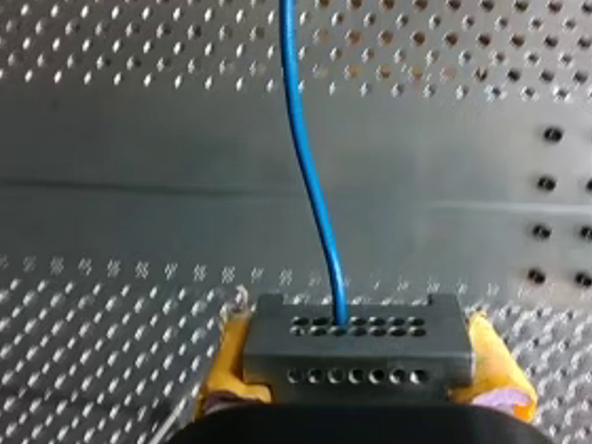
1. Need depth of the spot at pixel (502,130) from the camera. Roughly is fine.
16 inches
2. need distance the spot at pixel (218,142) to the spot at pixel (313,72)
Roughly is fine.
3 inches
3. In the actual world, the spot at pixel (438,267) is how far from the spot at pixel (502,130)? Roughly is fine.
4 inches
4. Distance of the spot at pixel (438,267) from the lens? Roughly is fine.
16 inches
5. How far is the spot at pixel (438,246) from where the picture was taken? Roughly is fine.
16 inches
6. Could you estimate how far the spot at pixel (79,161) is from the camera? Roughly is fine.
17 inches
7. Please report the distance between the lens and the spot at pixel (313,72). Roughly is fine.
16 inches
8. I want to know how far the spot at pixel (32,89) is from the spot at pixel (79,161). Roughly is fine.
2 inches
